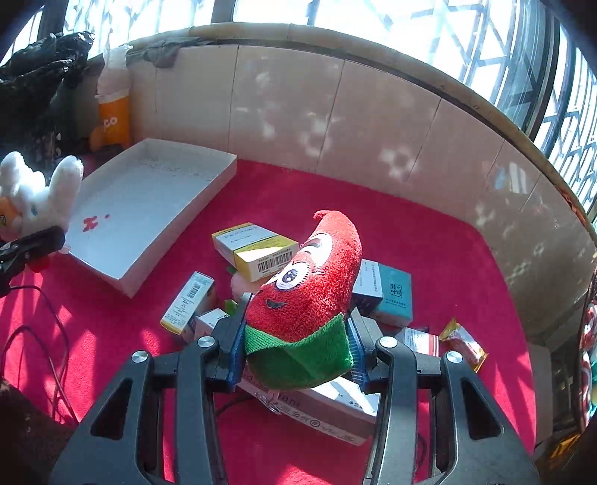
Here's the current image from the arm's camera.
Input: Can you estimate how far the red cloth at (447,269) is from the red chili plush at (310,295), in centimeters? Answer in a sentence.
Output: A straight line from the red chili plush at (310,295) to the red cloth at (447,269) would be 36 cm long.
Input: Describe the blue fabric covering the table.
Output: The fabric covering the table is not blue; it is a bright pinkish red.
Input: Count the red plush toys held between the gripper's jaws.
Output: There is one red plush toy held between the jaws.
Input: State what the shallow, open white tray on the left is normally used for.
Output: It is normally used for holding or carrying items.
Input: What distance is the yellow-and-white box at (258,250) from the camera at, in centimeters? Answer in a sentence.
Output: Looking through the camera, the yellow-and-white box at (258,250) is about 21 cm away.
Input: the red cloth at (447,269) or the surface at (119,234) nearer to camera
Answer in a sentence.
Output: Depth-wise, of the red cloth at (447,269) and the surface at (119,234), the nearer is the surface at (119,234).
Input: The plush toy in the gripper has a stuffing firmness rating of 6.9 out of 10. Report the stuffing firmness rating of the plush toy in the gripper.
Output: The plush toy's stuffing firmness rating is 6.9 out of 10.
Input: Give the depth of the teal box at (392,295) relative to the camera. Use centimeters. Answer in a sentence.
Output: The distance from the camera to the teal box at (392,295) is 25 cm.
